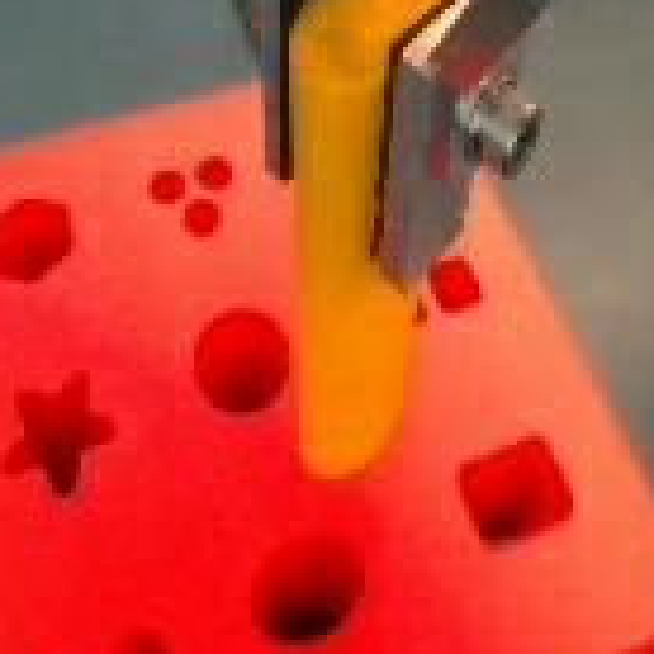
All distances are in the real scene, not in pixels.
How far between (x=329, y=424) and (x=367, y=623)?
7.0cm

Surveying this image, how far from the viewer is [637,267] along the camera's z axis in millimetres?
374

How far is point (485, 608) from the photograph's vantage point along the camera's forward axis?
0.759ft

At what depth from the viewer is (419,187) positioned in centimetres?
12.0

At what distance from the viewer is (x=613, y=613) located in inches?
9.20

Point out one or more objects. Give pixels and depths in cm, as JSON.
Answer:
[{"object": "red block", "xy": [291, 485], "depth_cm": 24.7}]

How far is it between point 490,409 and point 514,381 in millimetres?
14

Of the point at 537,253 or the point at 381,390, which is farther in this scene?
the point at 537,253

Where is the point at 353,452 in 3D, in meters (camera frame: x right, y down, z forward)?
(0.007, 0.024, 0.187)

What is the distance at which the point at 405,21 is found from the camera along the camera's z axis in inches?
4.96

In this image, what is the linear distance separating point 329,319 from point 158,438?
11.6cm

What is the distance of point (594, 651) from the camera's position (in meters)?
0.227

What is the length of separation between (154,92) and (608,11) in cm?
29.1

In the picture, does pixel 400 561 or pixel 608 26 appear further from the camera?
pixel 608 26

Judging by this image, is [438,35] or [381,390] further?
[381,390]

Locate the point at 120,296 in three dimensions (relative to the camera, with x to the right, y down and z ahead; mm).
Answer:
(-78, -9, 279)

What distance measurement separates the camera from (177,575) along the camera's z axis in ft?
0.751

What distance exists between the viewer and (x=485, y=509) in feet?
0.912
